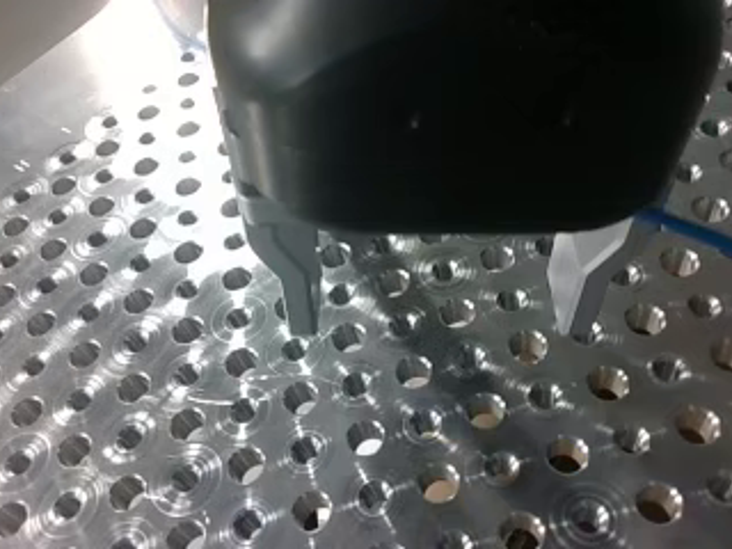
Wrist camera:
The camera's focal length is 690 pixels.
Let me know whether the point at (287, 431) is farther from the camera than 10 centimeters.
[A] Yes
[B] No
[A] Yes

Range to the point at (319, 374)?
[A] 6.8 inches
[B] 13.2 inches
[A] 6.8 inches

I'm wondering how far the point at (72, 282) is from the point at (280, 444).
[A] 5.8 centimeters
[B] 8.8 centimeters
[B] 8.8 centimeters

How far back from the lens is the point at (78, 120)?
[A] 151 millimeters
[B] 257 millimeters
[B] 257 millimeters

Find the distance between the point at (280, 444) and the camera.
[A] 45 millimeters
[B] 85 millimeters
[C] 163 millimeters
[C] 163 millimeters

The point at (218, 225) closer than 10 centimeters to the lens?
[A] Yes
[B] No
[B] No

